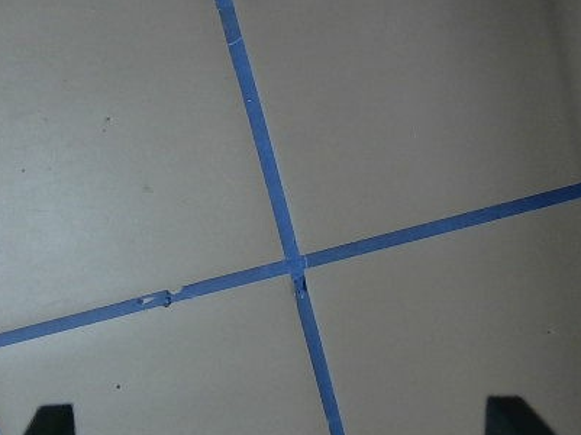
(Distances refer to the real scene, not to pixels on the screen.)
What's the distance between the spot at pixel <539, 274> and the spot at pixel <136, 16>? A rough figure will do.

Around 322 millimetres.

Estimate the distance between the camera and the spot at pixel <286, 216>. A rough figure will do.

Around 458 millimetres.

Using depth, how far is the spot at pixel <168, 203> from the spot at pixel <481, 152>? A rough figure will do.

Around 210 millimetres.

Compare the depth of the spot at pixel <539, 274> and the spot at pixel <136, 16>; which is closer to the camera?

The spot at pixel <136, 16>.

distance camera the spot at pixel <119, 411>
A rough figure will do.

Around 490 millimetres.

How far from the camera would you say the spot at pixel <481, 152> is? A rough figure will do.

Around 456 millimetres.

